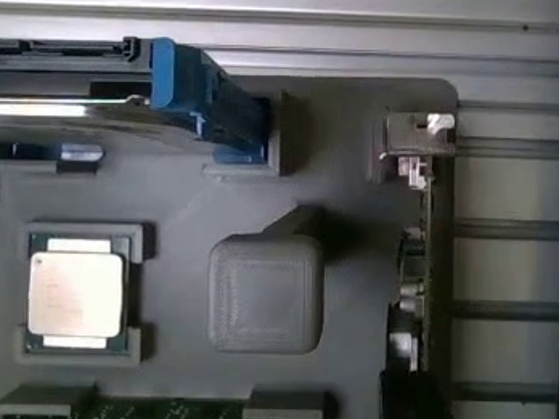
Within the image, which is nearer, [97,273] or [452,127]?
[452,127]

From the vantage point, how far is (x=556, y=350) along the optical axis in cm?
29.2

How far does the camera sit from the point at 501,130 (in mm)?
290

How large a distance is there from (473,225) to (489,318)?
45 millimetres

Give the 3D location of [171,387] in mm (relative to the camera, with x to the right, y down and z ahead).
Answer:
(-49, 82, 311)

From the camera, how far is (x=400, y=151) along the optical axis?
6.85 inches

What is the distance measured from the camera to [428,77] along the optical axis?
0.948 feet

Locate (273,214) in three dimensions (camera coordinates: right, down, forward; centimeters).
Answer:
(-0.2, 0.2, 30.2)

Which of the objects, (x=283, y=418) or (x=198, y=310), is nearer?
(x=283, y=418)

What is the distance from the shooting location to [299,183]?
0.983 ft

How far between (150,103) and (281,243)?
4.7 cm

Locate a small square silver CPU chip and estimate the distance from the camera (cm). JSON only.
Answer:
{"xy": [73, 294], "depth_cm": 29.9}

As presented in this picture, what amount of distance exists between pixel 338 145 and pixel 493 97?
0.08 m

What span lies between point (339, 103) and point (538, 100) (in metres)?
0.10

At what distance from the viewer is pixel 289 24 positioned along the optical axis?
0.990ft

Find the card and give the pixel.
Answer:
[415,275]

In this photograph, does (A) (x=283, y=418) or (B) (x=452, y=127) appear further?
(A) (x=283, y=418)

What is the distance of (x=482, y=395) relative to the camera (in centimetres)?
29.8

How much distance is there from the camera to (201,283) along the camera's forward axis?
1.007 ft
